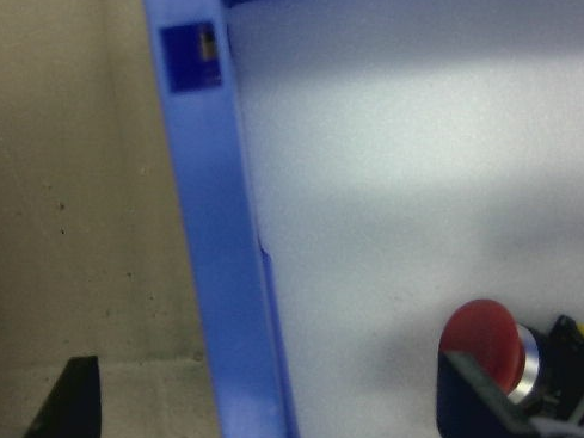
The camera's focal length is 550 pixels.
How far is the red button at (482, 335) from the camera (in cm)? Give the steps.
True size: about 3.2 cm
Opposite edges: (452, 316), (524, 361)
Size in the image = sqrt((524 - 452)^2 + (361 - 316)^2) = 85 px
Depth = focal length * true size / size in the image = 550 * 3.2 / 85 = 20.7 cm
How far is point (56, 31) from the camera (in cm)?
21.1
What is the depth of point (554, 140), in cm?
20.5
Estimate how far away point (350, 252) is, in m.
0.216
